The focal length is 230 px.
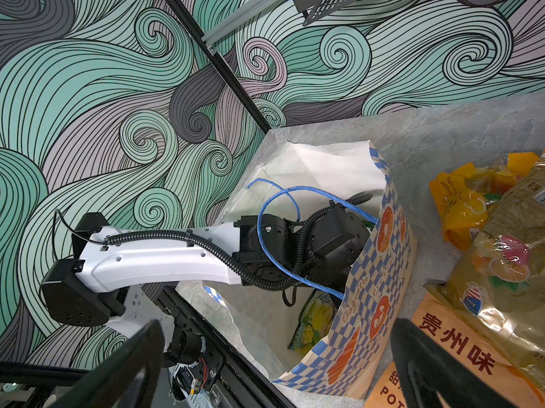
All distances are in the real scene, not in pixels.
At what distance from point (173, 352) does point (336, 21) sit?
0.820m

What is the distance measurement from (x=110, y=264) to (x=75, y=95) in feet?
1.949

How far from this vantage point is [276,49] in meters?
0.713

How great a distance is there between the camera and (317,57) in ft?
2.196

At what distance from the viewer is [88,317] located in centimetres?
30.0

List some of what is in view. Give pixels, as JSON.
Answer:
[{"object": "blue cord handle", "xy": [280, 197]}]

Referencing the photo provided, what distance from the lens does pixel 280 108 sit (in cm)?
91.6

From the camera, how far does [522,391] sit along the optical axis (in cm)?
27.5

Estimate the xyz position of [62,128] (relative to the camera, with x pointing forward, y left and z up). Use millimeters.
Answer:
(608, 548, 185)

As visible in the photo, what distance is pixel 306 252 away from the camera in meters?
0.298

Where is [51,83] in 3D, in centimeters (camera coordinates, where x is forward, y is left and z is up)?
(58.2, 55.4, 28.2)

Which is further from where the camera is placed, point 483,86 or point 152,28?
point 152,28

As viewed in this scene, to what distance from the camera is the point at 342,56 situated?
2.075ft

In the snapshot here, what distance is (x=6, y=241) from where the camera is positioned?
57.0 cm

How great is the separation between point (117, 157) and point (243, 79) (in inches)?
20.36

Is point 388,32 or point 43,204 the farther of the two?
point 43,204

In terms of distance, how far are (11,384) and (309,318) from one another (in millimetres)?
774
